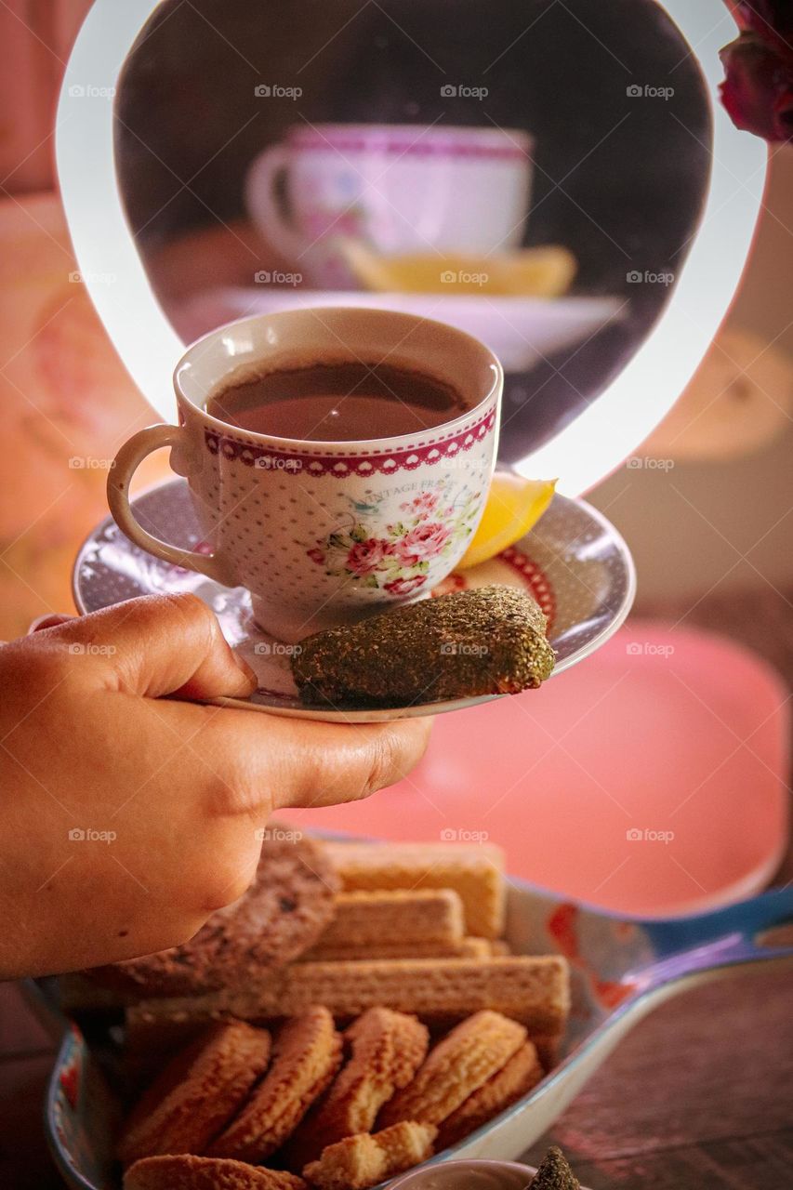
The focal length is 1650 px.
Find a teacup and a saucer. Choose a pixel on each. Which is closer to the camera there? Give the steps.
Teacup: pixel (325, 489), depth ≈ 37.4 cm
Saucer: pixel (535, 565), depth ≈ 43.6 cm
Comparison: 37.4 < 43.6
Answer: teacup
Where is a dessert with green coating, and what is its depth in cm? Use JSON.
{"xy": [430, 653], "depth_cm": 37.6}
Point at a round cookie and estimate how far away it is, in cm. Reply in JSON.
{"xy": [241, 929], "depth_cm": 47.7}
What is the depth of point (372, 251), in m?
0.58
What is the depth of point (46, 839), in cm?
36.7
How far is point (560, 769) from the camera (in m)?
0.65
